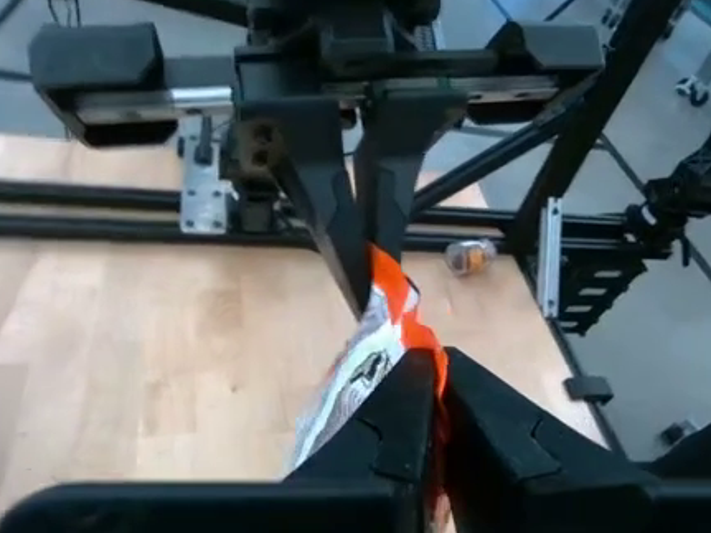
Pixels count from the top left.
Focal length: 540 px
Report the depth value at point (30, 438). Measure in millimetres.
Depth: 442mm.
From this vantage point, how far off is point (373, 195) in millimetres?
It's about 180mm away.
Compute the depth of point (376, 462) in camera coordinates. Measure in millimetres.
Looks like 62mm.
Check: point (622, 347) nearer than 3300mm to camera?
yes
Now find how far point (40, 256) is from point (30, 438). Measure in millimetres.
Somewhere around 206mm.
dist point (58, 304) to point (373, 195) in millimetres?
That's roughly 466mm.
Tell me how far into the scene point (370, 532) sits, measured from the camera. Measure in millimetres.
The depth is 35mm.
